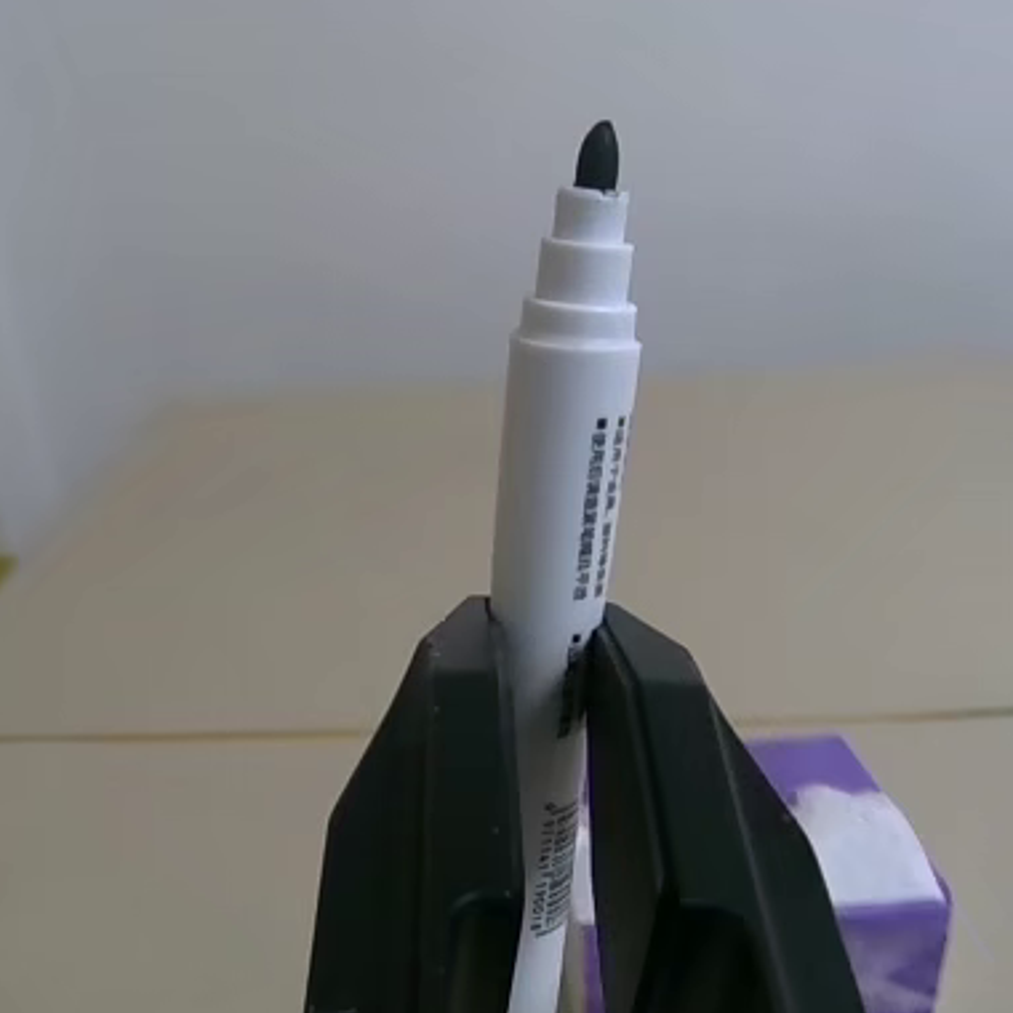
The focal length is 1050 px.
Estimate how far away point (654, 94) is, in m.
0.899
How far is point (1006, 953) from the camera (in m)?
0.371
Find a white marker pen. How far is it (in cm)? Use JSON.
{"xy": [571, 377], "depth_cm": 11.2}
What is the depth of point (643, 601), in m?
0.592
